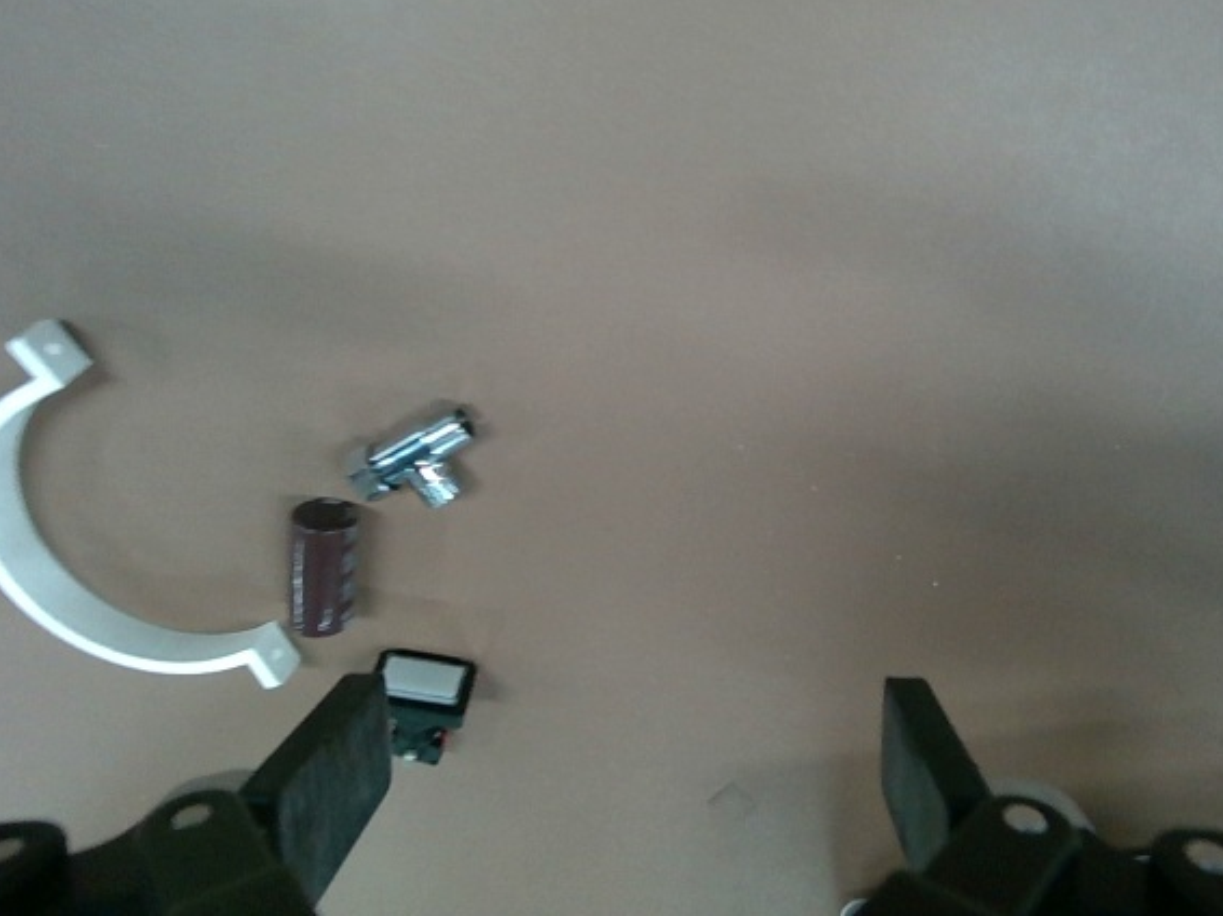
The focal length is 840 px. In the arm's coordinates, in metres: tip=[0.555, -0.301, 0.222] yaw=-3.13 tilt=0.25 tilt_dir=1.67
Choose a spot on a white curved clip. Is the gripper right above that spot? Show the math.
White curved clip: pixel (24, 569)
Going straight down, the gripper lands at: (650, 373)
Gap right in the picture ≈ -0.303 m
Gap up in the picture ≈ -0.085 m
Picture right, in the arm's axes = (cos(yaw), sin(yaw)) = (cos(-3.13), sin(-3.13)) = (-1.000, -0.012)
Picture up, in the arm's axes = (-sin(yaw), cos(yaw)) = (0.012, -1.000)
Move = gap right × picture right + gap up × picture up = -0.303 × (-1.000, -0.012) + (-0.085) × (0.012, -1.000) = (0.302, 0.089) m
Goal = tip + move = (0.555, -0.301) + (0.302, 0.089) = (0.857, -0.212) m
Length of the move = √(0.302² + 0.089²) = 0.315 m
Lined up (within 0.02 m)? 0.315 ≥ 0.02, so no
